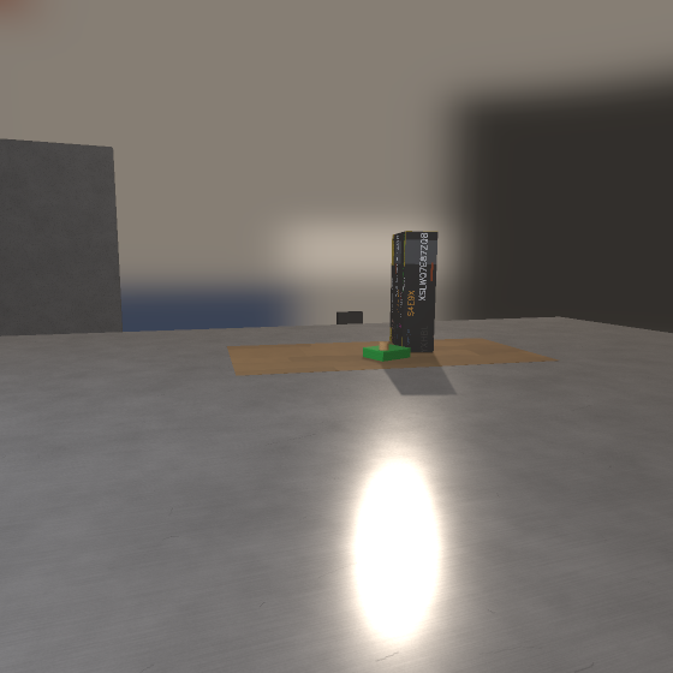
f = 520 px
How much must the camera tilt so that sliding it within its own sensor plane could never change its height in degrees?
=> 82°
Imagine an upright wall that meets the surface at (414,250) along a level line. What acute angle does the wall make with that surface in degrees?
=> 0°
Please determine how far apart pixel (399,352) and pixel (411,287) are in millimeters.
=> 118 millimetres
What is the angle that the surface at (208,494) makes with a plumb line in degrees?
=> 90°
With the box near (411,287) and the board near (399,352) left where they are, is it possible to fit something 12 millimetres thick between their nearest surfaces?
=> yes
